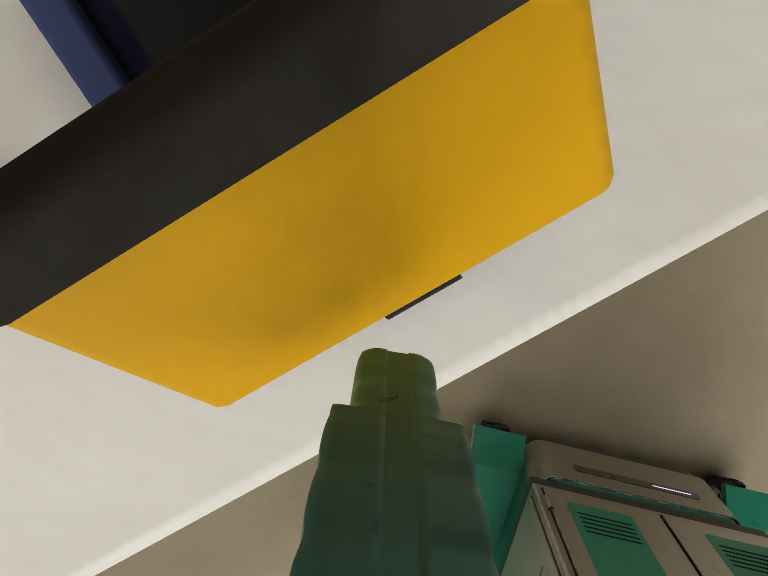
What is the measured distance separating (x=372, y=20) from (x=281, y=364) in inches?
5.53

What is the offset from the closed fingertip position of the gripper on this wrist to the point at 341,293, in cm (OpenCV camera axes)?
(-1.5, -2.8, 0.8)

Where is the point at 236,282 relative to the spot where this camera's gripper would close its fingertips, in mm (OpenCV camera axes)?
(-42, -31, -17)

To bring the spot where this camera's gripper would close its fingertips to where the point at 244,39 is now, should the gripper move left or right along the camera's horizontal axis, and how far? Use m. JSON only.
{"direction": "left", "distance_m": 0.026}

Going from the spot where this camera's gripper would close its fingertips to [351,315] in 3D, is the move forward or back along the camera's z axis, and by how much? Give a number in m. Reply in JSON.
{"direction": "forward", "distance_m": 0.022}

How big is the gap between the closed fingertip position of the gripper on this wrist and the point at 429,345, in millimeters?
115

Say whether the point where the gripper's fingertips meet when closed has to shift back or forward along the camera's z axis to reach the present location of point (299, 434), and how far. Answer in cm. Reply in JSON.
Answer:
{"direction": "forward", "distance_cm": 12.6}

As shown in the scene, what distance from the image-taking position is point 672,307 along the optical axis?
4.054ft

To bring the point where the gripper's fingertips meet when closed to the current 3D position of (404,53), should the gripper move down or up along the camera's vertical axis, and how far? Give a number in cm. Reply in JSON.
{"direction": "up", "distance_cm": 7.3}

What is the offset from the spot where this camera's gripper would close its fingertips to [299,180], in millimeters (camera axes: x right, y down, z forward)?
(-22, -55, -41)

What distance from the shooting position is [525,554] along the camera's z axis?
99.8cm

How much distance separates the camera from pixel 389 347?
1.050 ft

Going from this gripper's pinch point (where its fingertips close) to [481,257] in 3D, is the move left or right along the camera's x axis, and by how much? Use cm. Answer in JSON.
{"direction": "right", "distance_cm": 3.0}

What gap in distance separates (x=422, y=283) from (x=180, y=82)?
0.397 feet

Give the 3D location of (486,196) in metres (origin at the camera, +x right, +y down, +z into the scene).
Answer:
(0.029, -0.026, 0.201)

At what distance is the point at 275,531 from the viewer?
4.474ft

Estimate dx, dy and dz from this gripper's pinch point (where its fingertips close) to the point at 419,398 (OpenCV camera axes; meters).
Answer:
(0.006, -0.003, -0.037)

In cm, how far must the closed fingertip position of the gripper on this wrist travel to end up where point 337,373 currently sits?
12.0

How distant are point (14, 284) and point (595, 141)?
0.15 meters

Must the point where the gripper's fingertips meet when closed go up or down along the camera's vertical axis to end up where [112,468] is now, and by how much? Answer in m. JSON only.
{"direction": "down", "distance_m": 0.057}
